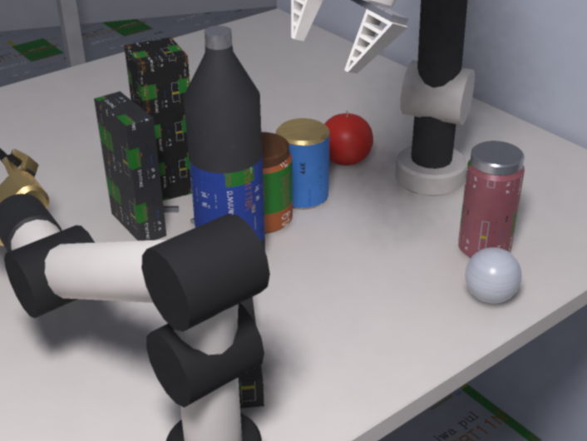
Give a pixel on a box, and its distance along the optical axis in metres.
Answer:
(131,165), 1.067 metres

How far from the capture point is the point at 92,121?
1.434m

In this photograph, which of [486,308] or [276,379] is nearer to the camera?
[276,379]

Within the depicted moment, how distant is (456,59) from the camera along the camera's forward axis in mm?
1132

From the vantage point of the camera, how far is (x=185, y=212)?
1201 mm

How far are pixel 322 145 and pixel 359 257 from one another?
6.43 inches

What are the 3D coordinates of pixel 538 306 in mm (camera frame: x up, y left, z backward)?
(-103, -294, -1025)

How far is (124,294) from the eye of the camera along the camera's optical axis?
2.423ft

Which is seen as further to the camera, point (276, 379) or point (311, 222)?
point (311, 222)

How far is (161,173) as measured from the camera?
1201mm

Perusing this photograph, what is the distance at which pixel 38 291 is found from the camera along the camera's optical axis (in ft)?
2.696

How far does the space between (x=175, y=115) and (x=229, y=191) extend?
21.3 centimetres

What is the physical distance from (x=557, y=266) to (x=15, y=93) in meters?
0.983

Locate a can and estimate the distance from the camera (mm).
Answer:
(308, 161), 1157 mm

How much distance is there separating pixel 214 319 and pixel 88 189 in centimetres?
62.9

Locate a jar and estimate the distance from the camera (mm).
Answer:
(490, 197), 1038 mm

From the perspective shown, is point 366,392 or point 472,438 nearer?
point 366,392

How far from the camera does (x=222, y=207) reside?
39.93 inches

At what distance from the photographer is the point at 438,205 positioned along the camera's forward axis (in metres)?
1.210

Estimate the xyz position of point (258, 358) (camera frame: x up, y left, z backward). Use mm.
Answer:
(-120, 31, -742)
